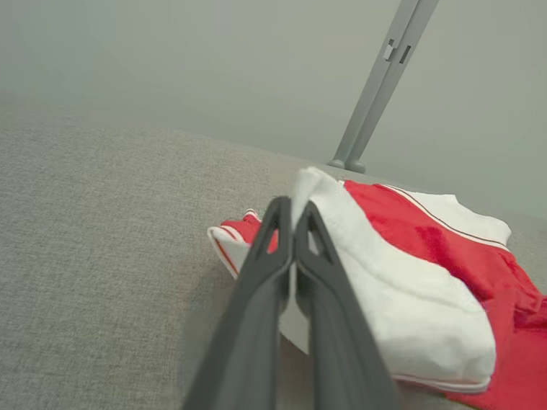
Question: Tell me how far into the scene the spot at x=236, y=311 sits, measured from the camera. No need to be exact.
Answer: 7 centimetres

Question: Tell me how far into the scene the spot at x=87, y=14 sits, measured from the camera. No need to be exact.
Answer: 56 centimetres

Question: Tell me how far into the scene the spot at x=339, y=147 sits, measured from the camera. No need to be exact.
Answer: 74 centimetres

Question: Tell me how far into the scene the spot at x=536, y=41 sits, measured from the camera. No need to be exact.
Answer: 64 centimetres

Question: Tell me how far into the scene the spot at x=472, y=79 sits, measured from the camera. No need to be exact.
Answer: 68 centimetres

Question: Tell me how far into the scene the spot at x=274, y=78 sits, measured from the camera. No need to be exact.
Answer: 64 centimetres

